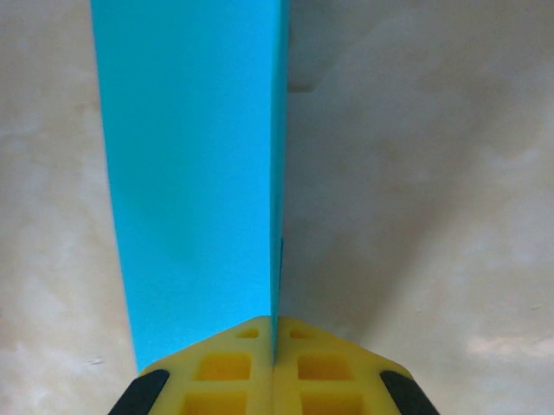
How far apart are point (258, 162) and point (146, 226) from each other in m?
0.049

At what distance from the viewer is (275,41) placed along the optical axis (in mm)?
100

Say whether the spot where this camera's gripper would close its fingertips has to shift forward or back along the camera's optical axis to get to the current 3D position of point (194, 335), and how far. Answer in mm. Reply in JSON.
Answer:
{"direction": "forward", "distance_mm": 30}

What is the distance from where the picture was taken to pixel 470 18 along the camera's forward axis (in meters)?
0.086

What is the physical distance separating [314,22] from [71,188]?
10.7cm

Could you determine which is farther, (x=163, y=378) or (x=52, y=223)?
(x=52, y=223)

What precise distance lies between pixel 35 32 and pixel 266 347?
0.464 ft

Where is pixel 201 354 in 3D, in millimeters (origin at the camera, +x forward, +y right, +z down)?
(71, -15, 30)

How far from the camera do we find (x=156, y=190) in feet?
0.394

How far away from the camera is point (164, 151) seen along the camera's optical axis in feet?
0.384

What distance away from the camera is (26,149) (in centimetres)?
13.6

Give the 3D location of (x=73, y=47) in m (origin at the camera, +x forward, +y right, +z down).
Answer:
(0.123, -0.072, -0.059)

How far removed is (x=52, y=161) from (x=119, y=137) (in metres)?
0.035

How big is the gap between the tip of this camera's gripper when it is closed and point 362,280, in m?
0.031

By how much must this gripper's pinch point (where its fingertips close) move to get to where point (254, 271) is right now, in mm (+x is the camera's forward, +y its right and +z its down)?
(20, -7, -14)

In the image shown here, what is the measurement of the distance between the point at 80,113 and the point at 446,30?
0.123m

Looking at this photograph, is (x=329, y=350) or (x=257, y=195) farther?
(x=257, y=195)

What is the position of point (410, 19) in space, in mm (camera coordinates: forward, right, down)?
(90, 37, -51)

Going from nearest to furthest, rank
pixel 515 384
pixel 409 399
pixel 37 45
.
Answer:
pixel 409 399, pixel 515 384, pixel 37 45

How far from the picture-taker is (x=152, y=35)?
11.2 cm

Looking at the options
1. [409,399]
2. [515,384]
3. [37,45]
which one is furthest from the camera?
[37,45]

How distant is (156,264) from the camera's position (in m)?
0.124

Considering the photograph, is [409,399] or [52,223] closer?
[409,399]

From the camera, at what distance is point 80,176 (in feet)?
0.425

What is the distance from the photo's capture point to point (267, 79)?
4.05 inches

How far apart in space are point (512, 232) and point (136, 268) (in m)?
0.122

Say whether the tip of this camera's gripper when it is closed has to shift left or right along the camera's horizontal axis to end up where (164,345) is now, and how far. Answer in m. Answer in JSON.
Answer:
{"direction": "left", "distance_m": 0.041}
